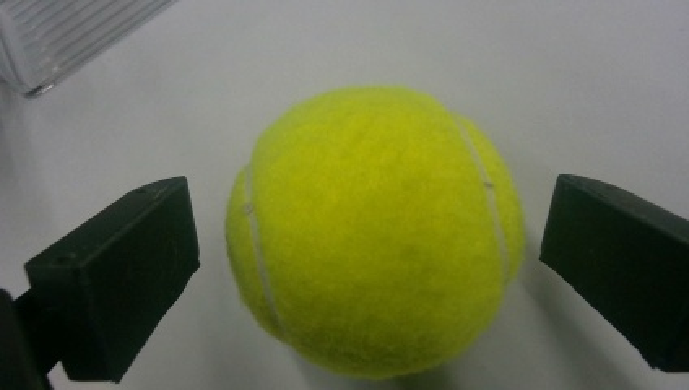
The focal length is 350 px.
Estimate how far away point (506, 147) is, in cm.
12.3
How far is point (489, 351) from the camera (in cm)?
10.2
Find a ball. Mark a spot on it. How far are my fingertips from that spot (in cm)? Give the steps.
Where the fingertips would meet: at (371, 215), depth ≈ 11.2 cm
Ball: at (374, 233), depth ≈ 5.5 cm
Forward = object depth − fingertip depth = 5.5 − 11.2 = -5.7 cm
Right of the fingertips ≈ -0.4 cm
Down from the fingertips ≈ -0.1 cm
Distance = √(forward² + right² + down²) = √((-5.7)² + (-0.4)² + (-0.1)²) = 5.7 cm
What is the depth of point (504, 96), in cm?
13.0
